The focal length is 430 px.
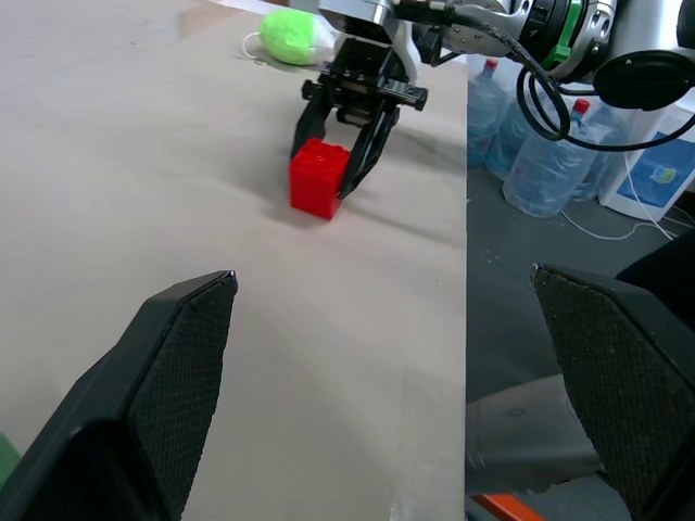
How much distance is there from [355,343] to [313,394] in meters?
0.037

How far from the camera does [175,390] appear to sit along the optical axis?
0.223 feet

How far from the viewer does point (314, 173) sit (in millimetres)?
262

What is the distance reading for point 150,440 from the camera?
60mm

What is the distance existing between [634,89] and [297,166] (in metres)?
0.248

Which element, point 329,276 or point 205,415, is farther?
point 329,276

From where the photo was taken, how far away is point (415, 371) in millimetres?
212

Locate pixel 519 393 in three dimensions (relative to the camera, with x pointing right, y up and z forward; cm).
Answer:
(17.2, -13.3, 42.5)

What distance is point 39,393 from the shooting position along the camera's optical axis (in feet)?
0.557

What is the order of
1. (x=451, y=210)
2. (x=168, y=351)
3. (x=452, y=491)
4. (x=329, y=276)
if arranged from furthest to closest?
(x=451, y=210), (x=329, y=276), (x=452, y=491), (x=168, y=351)

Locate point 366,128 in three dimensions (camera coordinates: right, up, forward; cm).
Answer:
(1.3, 8.9, 28.9)

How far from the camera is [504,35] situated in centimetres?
29.1

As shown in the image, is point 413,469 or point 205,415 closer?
point 205,415

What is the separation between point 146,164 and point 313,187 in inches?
4.89

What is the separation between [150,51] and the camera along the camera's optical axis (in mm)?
453

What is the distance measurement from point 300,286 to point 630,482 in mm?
187

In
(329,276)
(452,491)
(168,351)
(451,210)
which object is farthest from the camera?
(451,210)

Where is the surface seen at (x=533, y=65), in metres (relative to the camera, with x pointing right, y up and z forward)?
(0.126, 0.132, 0.288)

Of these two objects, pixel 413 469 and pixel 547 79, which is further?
pixel 547 79

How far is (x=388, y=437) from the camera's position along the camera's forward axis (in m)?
0.184

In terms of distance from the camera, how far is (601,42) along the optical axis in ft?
0.972

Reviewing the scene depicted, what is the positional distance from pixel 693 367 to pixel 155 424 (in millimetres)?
77
